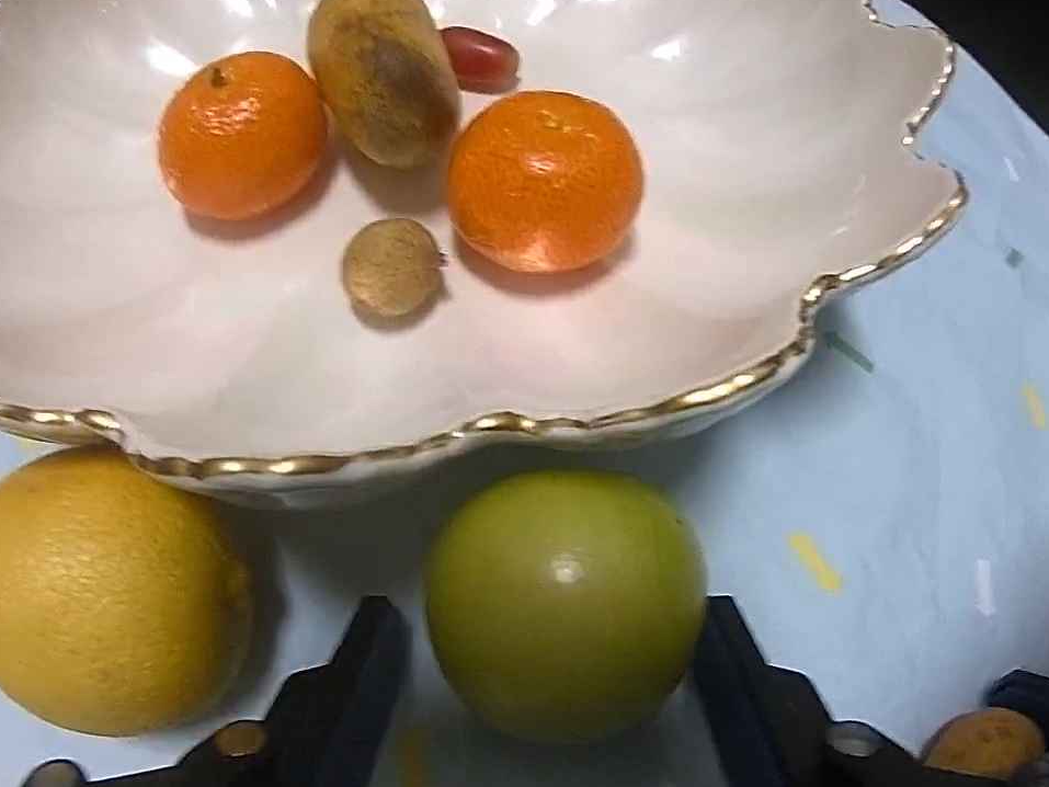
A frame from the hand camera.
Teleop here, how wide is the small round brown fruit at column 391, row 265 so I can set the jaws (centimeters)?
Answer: 2.2 centimeters
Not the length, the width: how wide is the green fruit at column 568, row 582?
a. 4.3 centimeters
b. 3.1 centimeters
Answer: a.
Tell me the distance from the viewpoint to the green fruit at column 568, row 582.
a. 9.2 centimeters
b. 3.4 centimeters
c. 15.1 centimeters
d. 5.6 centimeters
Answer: a.
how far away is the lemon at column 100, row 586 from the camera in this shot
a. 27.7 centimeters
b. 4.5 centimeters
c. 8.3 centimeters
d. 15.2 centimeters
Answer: c.
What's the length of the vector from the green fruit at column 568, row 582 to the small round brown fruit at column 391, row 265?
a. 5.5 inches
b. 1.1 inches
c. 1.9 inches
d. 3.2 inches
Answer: d.
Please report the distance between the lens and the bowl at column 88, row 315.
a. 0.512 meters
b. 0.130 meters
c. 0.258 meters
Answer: b.
